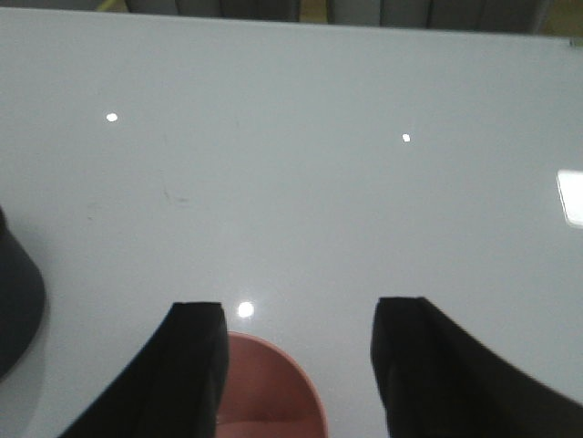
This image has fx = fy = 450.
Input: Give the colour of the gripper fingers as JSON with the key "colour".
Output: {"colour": "black"}
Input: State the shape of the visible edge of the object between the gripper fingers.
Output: Rounded, curved
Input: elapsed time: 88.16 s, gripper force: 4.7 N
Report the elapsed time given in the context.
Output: The elapsed time is 88.16 s.
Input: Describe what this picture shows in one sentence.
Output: Two dark gripper fingers reach over a pale, glossy surface with a pinkish-red round object between them, a dark object at the left edge, and a few bright light reflections.
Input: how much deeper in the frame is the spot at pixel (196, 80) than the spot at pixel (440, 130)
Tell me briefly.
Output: Around 100 mm, I think.
